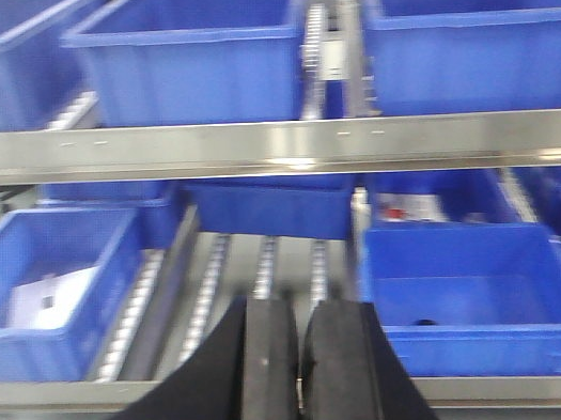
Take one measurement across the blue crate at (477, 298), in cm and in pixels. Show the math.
Real size: about 36.0 cm
Endpoints: (477, 225), (479, 375)
Apparent size = sqrt((479 - 477)^2 + (375 - 225)^2) = 150 px
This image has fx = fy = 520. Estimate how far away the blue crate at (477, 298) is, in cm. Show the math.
Depth = focal length * real size / apparent size = 520 * 36.0 / 150 = 124.8 cm
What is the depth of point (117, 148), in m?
0.877
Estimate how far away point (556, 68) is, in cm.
80.8
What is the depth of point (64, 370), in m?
1.125
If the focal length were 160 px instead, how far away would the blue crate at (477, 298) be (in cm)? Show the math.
Depth = focal length * real size / apparent size = 160 * 36.0 / 150 = 38.4 cm
